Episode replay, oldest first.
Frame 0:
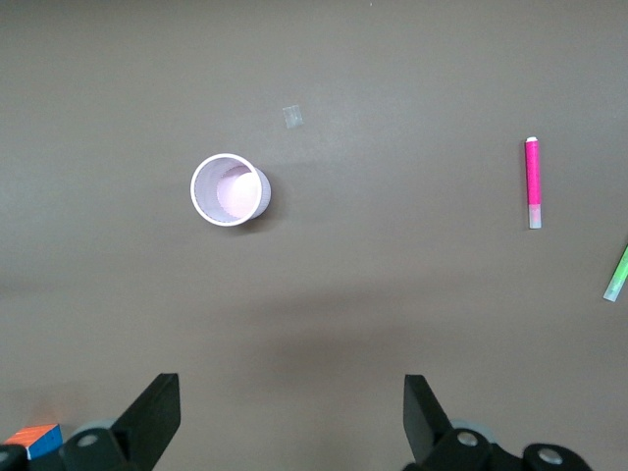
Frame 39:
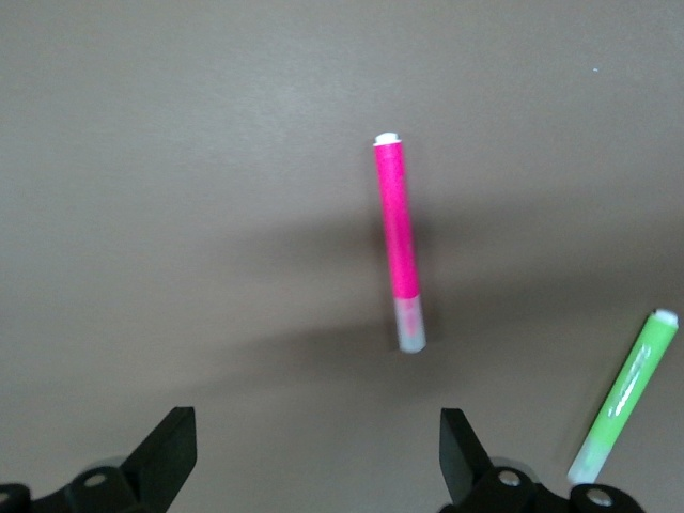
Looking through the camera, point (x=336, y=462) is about 12 inches away.
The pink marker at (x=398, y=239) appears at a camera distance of 10 inches.
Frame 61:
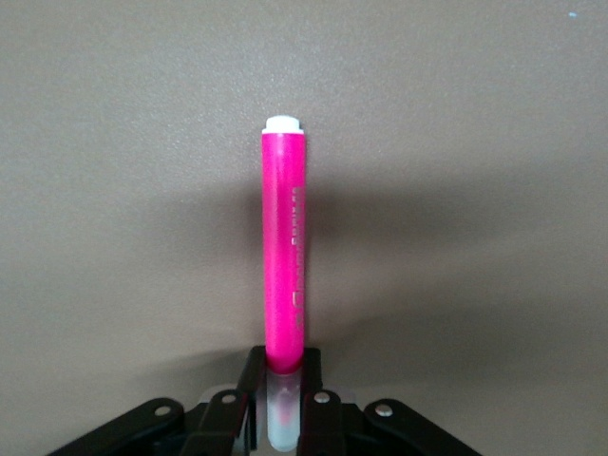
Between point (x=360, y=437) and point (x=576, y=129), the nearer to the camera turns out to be point (x=360, y=437).
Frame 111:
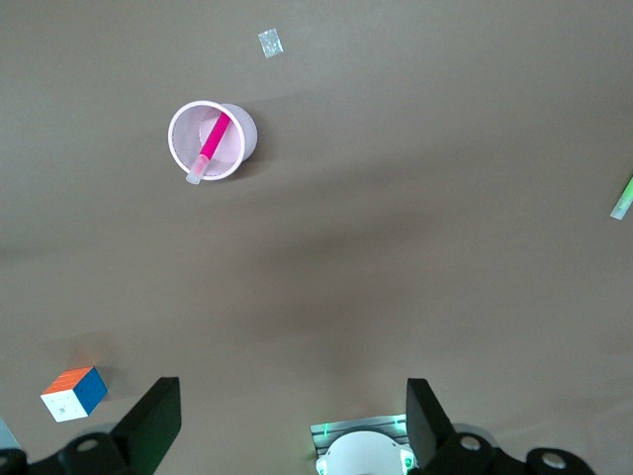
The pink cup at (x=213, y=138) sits 19 inches from the camera.
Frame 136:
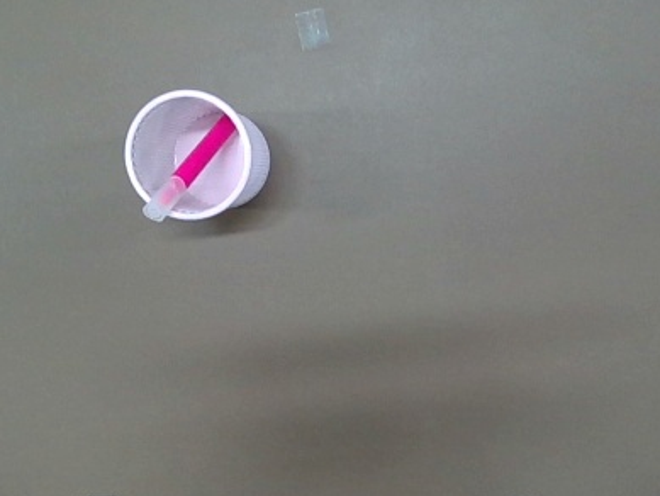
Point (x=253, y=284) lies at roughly 22 inches from the camera.
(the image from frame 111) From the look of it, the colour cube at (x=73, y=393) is 25 inches from the camera.
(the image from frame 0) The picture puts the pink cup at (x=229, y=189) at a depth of 22 inches.
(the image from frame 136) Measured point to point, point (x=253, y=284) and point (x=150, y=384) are 5 inches apart.
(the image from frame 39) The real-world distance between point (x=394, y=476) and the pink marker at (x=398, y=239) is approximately 7 inches.
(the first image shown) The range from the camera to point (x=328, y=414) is 24 inches.
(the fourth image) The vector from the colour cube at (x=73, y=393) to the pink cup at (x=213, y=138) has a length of 20 inches.
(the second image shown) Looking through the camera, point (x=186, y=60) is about 9 inches away.
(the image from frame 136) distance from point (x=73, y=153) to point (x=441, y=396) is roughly 15 inches
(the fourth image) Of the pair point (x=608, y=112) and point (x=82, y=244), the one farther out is point (x=82, y=244).
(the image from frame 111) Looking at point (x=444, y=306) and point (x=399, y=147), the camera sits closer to point (x=399, y=147).
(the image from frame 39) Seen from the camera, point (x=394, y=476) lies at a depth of 12 inches.
